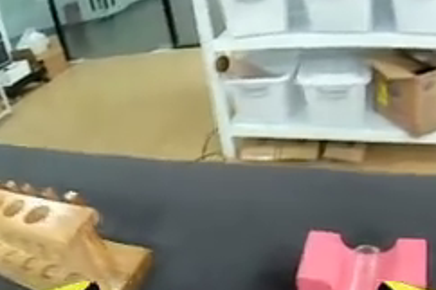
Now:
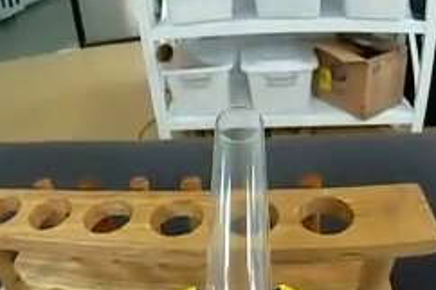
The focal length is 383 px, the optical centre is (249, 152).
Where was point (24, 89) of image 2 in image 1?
[114, 85]
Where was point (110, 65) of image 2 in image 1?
[196, 68]
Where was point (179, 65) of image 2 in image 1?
[240, 75]
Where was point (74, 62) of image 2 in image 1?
[164, 62]
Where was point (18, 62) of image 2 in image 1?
[114, 59]
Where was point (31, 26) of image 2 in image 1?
[127, 26]
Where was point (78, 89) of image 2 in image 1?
[163, 89]
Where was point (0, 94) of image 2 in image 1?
[92, 89]
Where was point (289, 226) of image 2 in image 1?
[19, 218]
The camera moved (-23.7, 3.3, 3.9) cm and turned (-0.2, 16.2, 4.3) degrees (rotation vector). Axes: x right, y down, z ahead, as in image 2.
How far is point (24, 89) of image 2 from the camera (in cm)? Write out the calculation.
In image 1: (114, 85)
Lens distortion: too large to triangulate
Depth ≈ 258.1 cm
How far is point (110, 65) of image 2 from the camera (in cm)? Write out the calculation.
In image 1: (196, 68)
Lens distortion: too large to triangulate
Depth ≈ 276.7 cm
